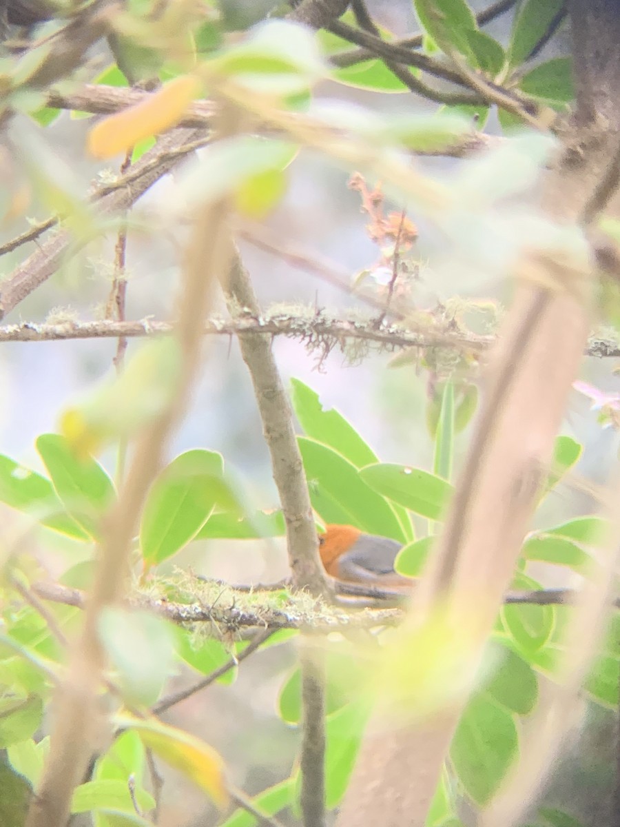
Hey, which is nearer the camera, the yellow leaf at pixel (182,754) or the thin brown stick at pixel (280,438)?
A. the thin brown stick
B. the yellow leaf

B. the yellow leaf

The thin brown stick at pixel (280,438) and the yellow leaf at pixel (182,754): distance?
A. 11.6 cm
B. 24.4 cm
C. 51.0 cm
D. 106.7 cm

C. 51.0 cm

